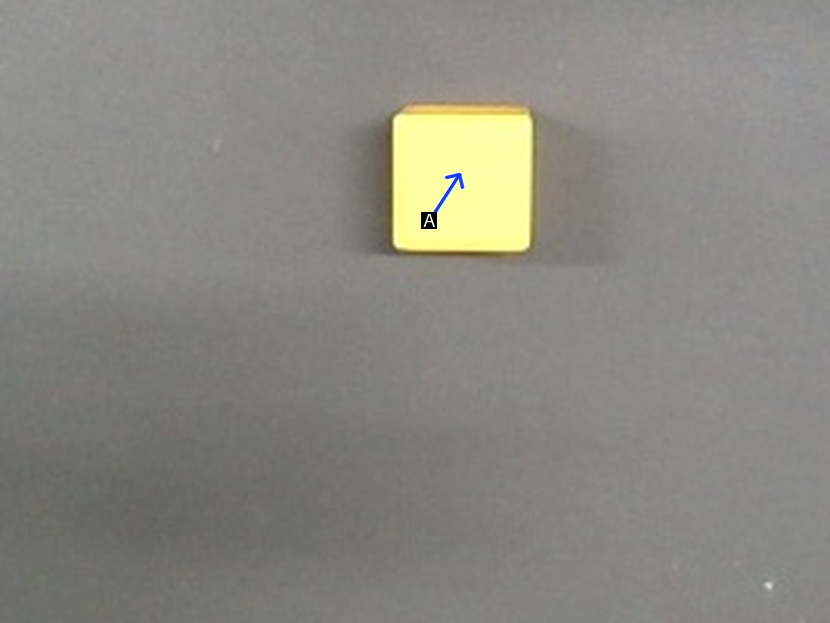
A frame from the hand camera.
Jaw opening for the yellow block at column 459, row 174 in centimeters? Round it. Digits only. 5
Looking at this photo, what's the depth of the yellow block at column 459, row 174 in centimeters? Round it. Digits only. 43
